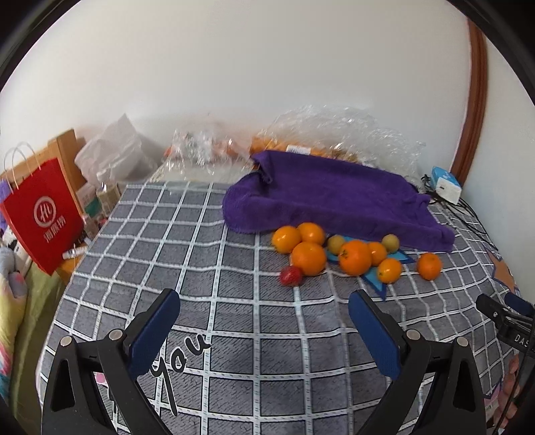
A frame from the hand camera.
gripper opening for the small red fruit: 2.5 centimeters
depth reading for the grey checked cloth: 23.6 centimeters
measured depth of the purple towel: 34.4 centimeters
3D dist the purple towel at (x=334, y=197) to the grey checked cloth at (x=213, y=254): 22.9 centimeters
